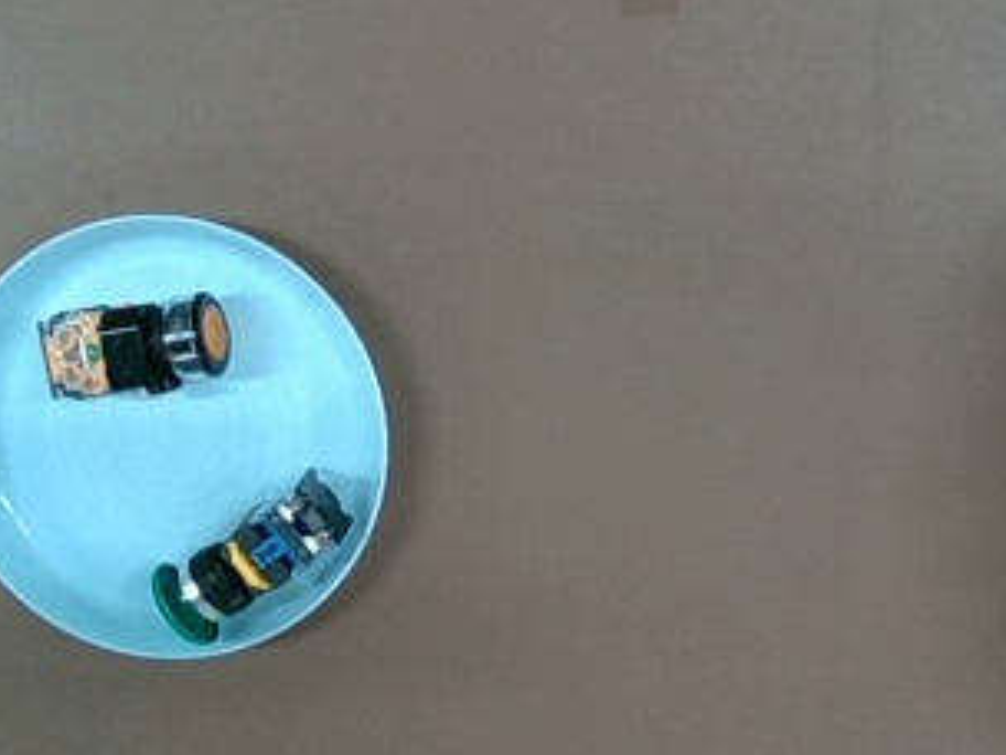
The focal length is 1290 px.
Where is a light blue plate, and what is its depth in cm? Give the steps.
Position in the image: (74, 495)
Opposite edges: (4, 277), (324, 598)
Apparent span = √((324 − 4)² + (598 − 277)²) = 453 px
Actual span ≈ 18.5 cm
Distance = focal length × actual span / apparent span = 1290 × 18.5 / 453 = 52.7 cm
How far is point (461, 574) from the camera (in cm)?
55.0
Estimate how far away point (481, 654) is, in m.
0.56
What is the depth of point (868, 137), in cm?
52.1
